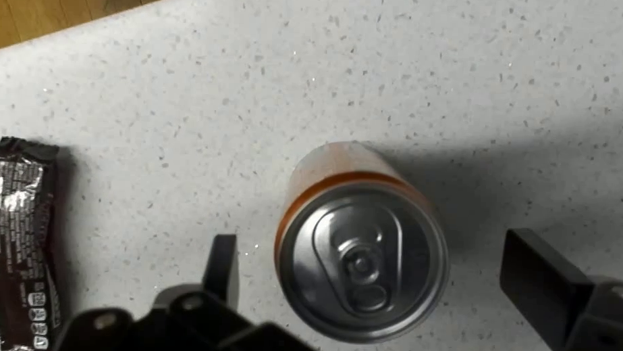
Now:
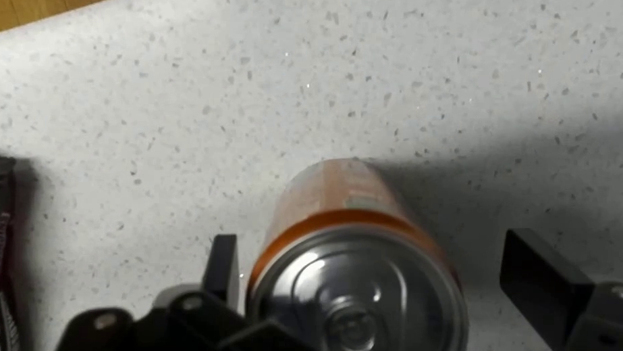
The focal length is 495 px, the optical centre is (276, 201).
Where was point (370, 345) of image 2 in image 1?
[374, 276]
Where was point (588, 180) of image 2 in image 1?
[552, 157]
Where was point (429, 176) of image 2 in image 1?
[418, 156]
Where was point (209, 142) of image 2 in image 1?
[228, 129]
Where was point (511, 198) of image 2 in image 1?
[488, 174]
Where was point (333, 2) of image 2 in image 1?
[334, 7]
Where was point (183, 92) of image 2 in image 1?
[205, 87]
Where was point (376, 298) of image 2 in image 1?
[378, 239]
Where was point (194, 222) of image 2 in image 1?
[215, 200]
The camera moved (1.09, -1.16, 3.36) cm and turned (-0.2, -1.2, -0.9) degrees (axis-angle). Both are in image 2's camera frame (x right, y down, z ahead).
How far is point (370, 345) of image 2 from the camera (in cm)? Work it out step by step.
In image 1: (374, 276)
Lens distortion: small
With the camera's turn undone = (374, 276) rotated by (0.2, 1.2, 0.9) degrees = (384, 276)
Disparity in y = 276 − 345 = -69 px
Pixels from centre = 276 − 201 = 75 px
Depth = (focal length × move down − pixels from centre × move ahead) ÷ disparity = (495 × (-1.16) − 75 × 3.36) ÷ (-69) = (-574.2 − 252) ÷ (-69) = -826.2 ÷ (-69) = 12.0 cm
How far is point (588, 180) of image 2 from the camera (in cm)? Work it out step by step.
In image 1: (552, 157)
Lens distortion: small
With the camera's turn undone = (552, 157) rotated by (0.2, 1.2, 0.9) degrees = (567, 159)
Disparity in x = 567 − 588 = -21 px
Pixels from centre = 567 − 276 = 291 px
Depth = (focal length × move right − pixels from centre × move ahead) ÷ disparity = (495 × 1.09 − 291 × 3.36) ÷ (-21) = (539.55 − 977.76) ÷ (-21) = -438.21 ÷ (-21) = 20.9 cm
